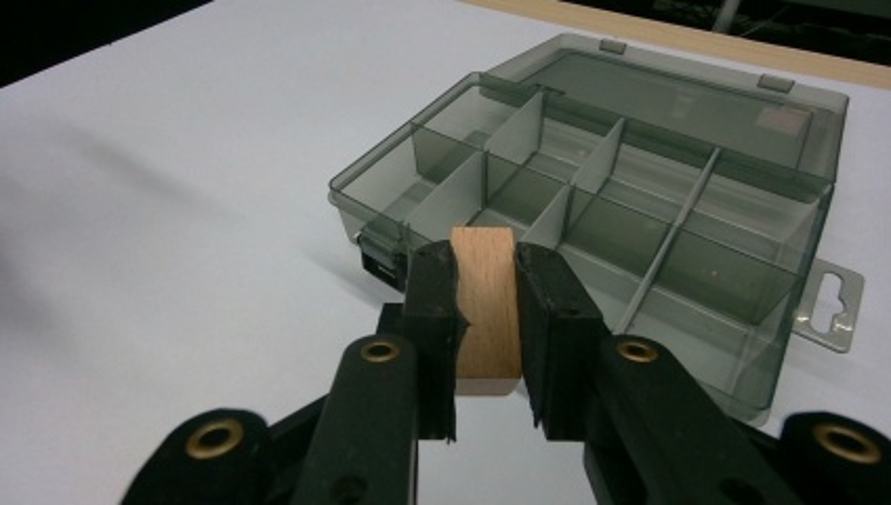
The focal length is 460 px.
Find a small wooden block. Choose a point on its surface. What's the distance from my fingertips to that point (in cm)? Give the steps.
Where the fingertips would meet: pixel (480, 278), depth ≈ 11.2 cm
Small wooden block: pixel (486, 306), depth ≈ 9.3 cm
Forward = object depth - fingertip depth = 9.3 - 11.2 = -1.9 cm
Right of the fingertips ≈ 0.0 cm
Down from the fingertips ≈ 0.4 cm
Total distance = sqrt(forward^2 + right^2 + down^2) = sqrt((-1.9)^2 + 0.0^2 + 0.4^2) = 1.9 cm
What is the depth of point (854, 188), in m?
0.258
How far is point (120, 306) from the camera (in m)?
0.232
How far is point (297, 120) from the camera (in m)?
0.334
